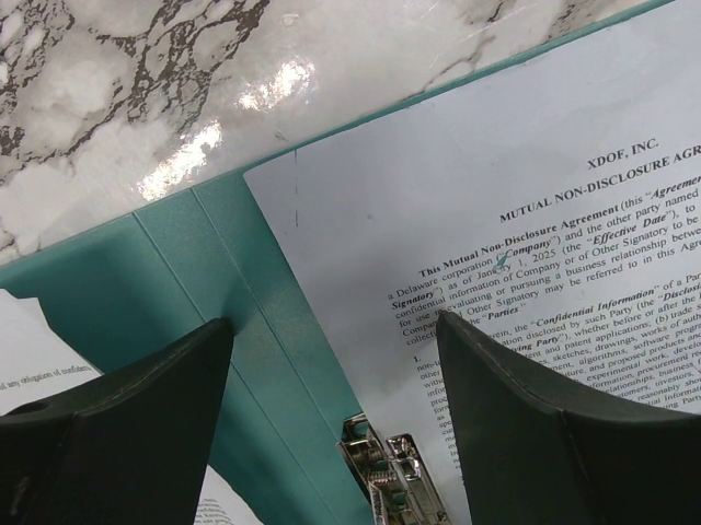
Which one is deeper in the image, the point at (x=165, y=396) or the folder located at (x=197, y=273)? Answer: folder located at (x=197, y=273)
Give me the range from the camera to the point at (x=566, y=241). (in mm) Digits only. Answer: 135
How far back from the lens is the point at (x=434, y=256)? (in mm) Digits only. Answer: 138
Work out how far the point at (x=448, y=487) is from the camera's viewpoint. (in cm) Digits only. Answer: 18.8
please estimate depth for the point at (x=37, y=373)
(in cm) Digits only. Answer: 15.9
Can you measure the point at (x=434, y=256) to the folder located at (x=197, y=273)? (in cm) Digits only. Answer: 7.8
